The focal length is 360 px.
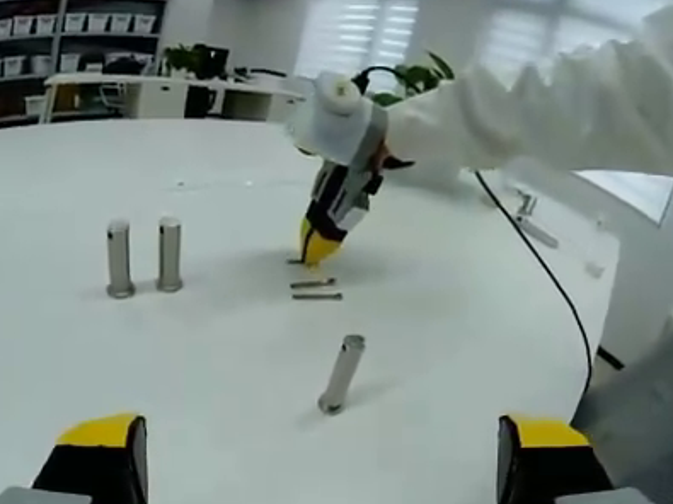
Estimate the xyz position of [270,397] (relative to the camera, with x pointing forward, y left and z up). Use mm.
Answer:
(232, 45, -100)

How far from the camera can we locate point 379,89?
10.160 feet

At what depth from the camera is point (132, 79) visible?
2335 mm

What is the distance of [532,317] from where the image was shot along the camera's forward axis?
43.8 centimetres

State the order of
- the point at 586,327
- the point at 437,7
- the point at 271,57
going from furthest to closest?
the point at 271,57, the point at 437,7, the point at 586,327

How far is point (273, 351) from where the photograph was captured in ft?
0.894

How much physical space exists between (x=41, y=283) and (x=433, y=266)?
0.473 m

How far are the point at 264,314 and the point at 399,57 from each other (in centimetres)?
319.6

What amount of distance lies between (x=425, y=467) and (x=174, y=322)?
22.0 centimetres

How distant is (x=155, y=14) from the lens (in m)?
3.732

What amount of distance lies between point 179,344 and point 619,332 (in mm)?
2531

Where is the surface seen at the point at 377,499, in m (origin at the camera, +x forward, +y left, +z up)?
(0.179, -0.027, -0.148)

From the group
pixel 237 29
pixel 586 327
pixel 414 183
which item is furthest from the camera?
pixel 237 29

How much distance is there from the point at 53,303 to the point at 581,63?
1.616 feet

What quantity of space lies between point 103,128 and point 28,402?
83.3 centimetres

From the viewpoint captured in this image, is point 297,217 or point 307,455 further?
point 297,217

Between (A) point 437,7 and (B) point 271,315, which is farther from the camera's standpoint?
(A) point 437,7

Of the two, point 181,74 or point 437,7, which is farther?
point 181,74

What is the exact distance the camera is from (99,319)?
24.1 centimetres

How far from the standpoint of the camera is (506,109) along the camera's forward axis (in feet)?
0.884

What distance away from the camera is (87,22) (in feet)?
10.433

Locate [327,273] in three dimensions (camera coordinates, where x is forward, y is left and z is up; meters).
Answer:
(0.400, 0.009, -0.024)

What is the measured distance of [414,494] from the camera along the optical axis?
0.613 ft
